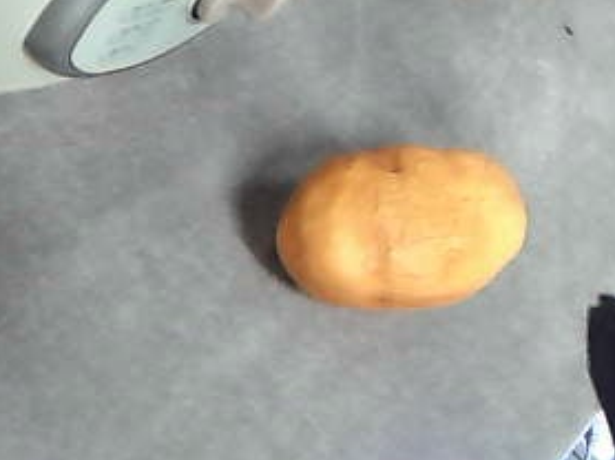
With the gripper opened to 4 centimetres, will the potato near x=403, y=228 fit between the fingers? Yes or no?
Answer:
No
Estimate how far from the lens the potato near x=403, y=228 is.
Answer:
34.8 centimetres
